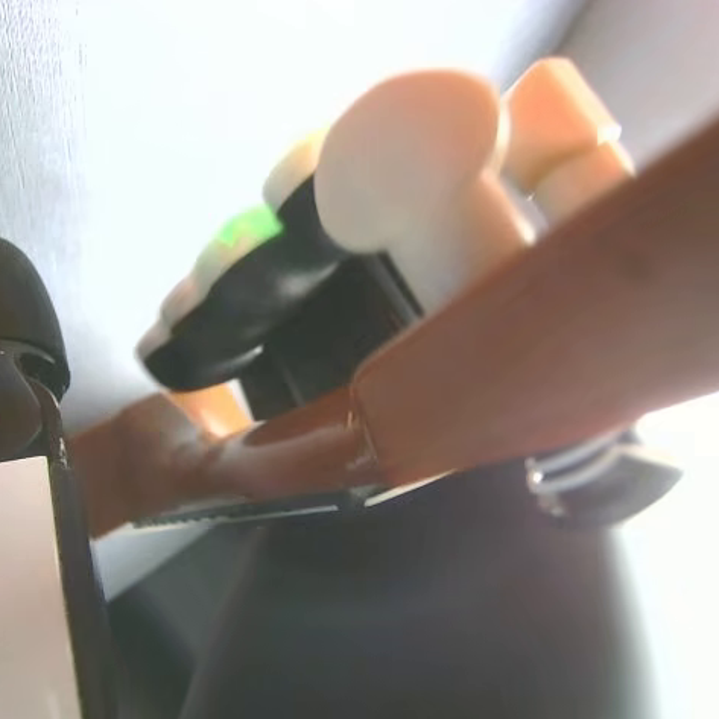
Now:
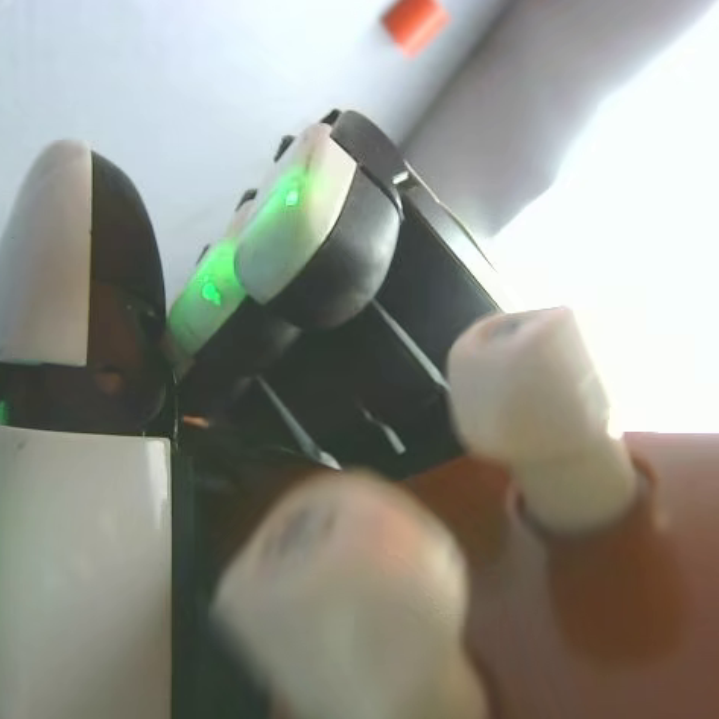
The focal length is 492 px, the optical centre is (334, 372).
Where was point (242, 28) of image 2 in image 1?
[219, 228]
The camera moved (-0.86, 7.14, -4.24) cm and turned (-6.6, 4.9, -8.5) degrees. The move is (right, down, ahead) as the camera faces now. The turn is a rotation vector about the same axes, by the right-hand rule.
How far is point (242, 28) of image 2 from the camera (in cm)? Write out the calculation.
Same point in image 1: (219, 228)
Lens distortion: small
Without the rotation = (219, 228) rotated by (6.6, -4.9, 8.5) degrees = (196, 140)
Disparity in y = 140 - 28 = 112 px
Pixels from centre = 140 - 372 = -232 px
Depth = (focal length × move down - pixels from centre × move ahead) / disparity = (492 × 7.14 - (-232) × (-4.24)) / 112 = (3512.88 - 983.68) / 112 = 2529.2 / 112 = 22.6 cm
